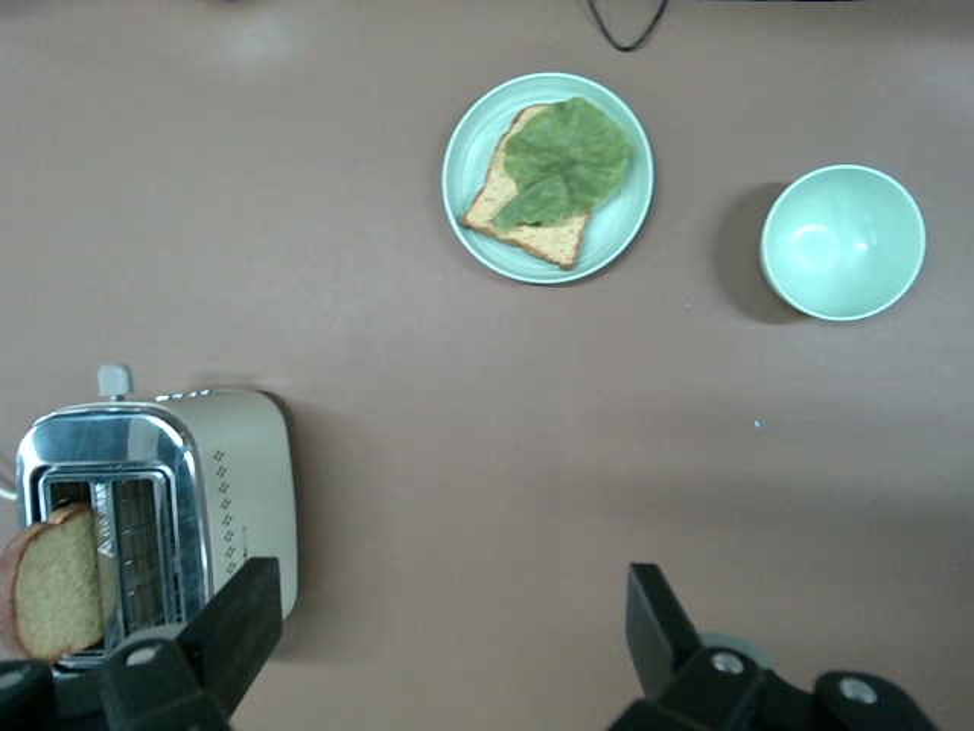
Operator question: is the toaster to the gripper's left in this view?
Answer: yes
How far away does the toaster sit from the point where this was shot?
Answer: about 44.6 centimetres
